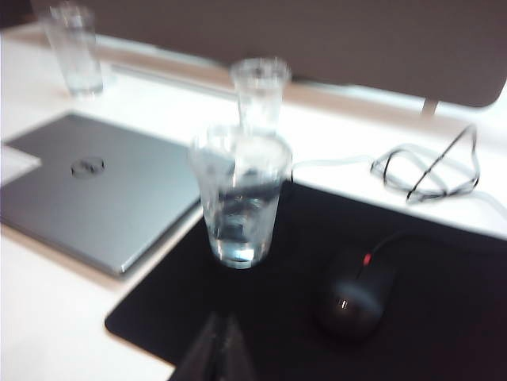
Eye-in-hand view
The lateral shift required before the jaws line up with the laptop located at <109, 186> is 18.0cm to the left.
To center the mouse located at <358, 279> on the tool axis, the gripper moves 9.5cm to the right and 15.5cm down.
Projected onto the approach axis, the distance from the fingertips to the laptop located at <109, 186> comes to 31.5cm.
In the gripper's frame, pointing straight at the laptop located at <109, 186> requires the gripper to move down.
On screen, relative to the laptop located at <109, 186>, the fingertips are lower.
